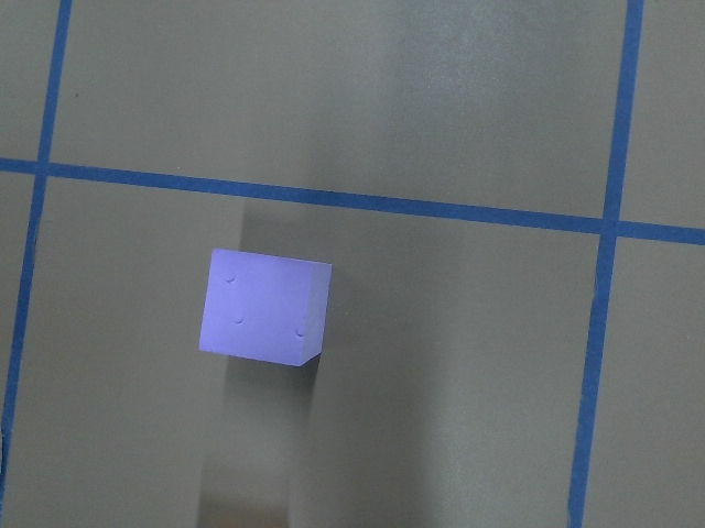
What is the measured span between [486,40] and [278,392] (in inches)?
10.77

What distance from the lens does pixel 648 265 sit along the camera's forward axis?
1.037ft

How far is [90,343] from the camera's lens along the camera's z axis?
0.37 m

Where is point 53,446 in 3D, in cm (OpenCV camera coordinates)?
(-21.8, 13.5, 37.0)

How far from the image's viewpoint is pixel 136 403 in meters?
0.36

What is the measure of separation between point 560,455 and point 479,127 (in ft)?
0.71

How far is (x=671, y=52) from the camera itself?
1.042 ft

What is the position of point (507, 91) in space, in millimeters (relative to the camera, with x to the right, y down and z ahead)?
(101, -111, 331)

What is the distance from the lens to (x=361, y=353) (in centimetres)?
34.0

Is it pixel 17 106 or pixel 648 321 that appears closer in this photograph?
pixel 648 321

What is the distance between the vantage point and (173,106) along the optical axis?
1.195 ft

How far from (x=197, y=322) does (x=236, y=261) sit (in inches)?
3.47

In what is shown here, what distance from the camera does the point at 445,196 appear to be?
33.5 cm

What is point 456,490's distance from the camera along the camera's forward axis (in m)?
0.33

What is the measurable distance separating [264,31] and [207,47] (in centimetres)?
4.3

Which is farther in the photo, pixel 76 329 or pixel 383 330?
pixel 76 329

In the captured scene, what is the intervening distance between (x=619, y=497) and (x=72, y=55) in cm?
48.4

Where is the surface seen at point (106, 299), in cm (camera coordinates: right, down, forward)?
(-17.8, 2.7, 36.7)

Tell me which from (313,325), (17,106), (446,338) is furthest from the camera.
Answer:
(17,106)

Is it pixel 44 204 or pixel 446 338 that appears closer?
pixel 446 338

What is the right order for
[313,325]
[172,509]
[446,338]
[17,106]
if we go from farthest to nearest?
[17,106] > [172,509] > [446,338] > [313,325]

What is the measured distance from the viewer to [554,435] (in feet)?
1.05

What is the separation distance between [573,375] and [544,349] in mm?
24
